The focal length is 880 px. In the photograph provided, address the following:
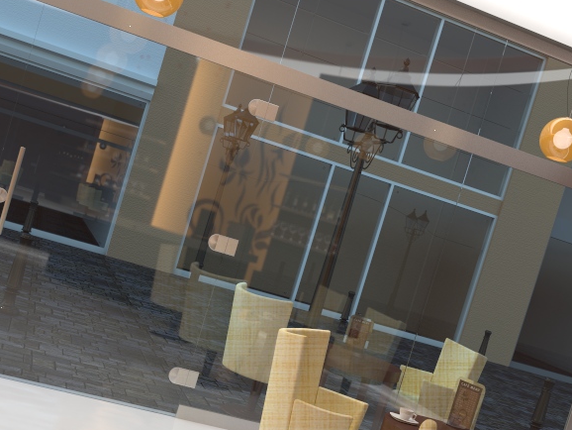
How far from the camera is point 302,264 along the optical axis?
6.46m

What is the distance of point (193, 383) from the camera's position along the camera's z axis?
6292 millimetres

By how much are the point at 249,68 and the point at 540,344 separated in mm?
3195

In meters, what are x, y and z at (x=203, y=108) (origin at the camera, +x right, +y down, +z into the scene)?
(-0.58, -0.74, 6.20)

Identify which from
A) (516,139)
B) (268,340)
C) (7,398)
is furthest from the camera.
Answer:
(516,139)

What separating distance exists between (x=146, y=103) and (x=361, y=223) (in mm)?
1794

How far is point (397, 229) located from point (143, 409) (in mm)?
2305

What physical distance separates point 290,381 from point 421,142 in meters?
2.63

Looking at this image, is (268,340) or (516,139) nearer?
(268,340)

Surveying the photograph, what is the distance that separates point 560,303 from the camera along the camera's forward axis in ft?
23.1

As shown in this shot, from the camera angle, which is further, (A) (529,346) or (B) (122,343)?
(A) (529,346)

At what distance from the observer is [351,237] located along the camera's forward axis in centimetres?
655

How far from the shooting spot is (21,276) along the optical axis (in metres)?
5.93

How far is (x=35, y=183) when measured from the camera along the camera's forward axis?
592 cm

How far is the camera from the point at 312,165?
253 inches

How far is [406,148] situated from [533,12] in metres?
1.41

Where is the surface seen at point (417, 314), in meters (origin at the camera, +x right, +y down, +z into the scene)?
(1.01, 0.77, 6.73)

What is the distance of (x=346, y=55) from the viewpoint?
6446 mm

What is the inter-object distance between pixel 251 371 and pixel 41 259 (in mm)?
1710

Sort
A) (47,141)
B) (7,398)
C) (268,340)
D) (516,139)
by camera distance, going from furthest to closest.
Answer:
(516,139) > (268,340) > (47,141) > (7,398)

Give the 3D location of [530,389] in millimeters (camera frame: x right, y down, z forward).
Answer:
(1982, 1413, 7036)

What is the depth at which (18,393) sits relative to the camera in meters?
5.67

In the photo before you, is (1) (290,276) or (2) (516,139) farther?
(2) (516,139)
